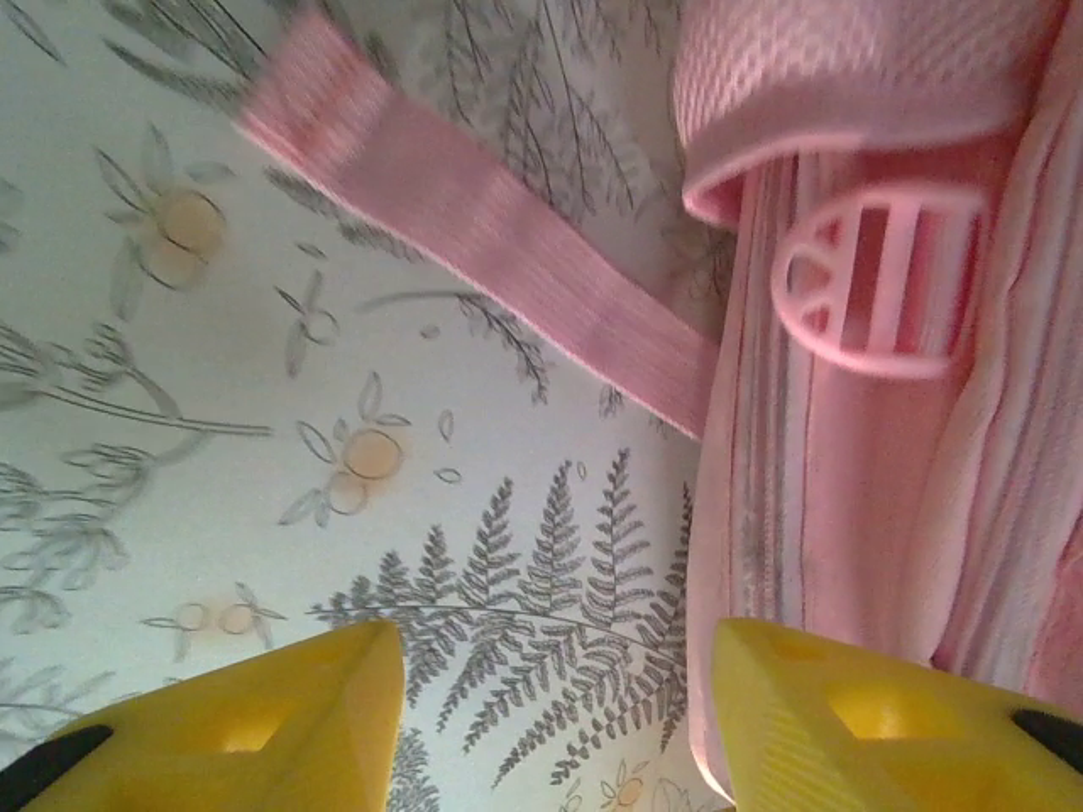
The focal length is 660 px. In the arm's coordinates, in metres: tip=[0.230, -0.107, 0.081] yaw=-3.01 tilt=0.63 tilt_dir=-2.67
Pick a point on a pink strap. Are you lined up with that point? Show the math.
Pink strap: at (369, 148)
Spot straight below the gripper: (384, 500)
Offset right in the image ≈ 0.002 m
Offset up in the image ≈ 0.074 m
Image right, in the arm's axes = (cos(yaw), sin(yaw)) = (cos(-3.01), sin(-3.01)) = (-0.991, -0.131)
Image up, in the arm's axes = (-sin(yaw), cos(yaw)) = (0.131, -0.991)
Move = offset right × image right + offset up × image up = 0.002 × (-0.991, -0.131) + 0.074 × (0.131, -0.991) = (0.008, -0.074) m
New position = tip + move = (0.230, -0.107) + (0.008, -0.074) = (0.238, -0.181) m
Length of the move = √(0.008² + (-0.074)²) = 0.074 m
Lined up (within 0.02 m)? 0.074 ≥ 0.02, so no
